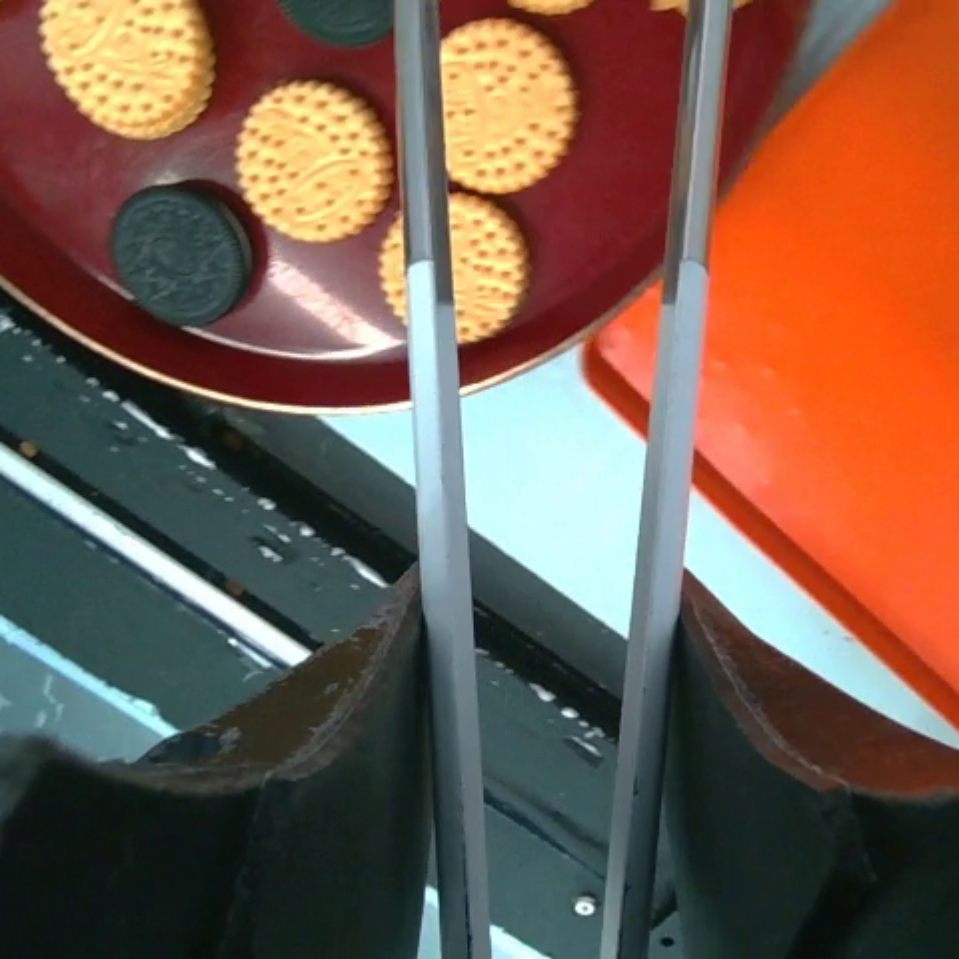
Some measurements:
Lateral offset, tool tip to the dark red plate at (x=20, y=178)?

About 181mm left.

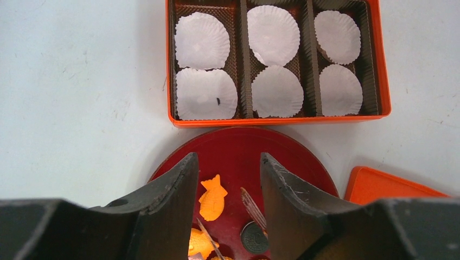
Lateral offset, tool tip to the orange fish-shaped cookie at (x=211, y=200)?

About 26mm left.

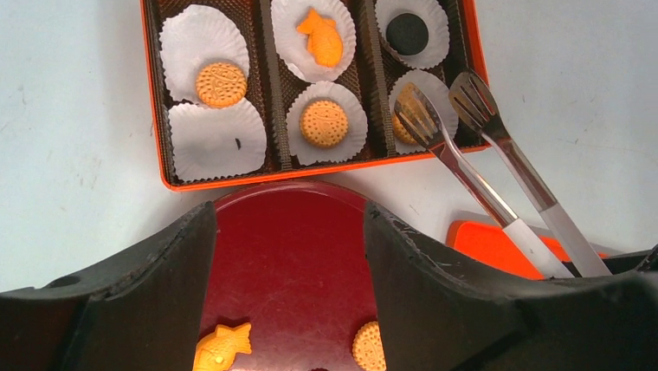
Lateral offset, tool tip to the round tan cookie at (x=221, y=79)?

About 66mm left.

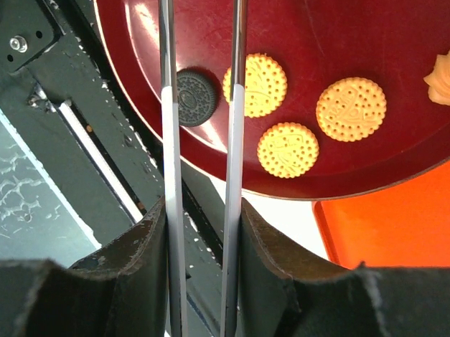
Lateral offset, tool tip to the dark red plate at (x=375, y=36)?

About 119mm right.

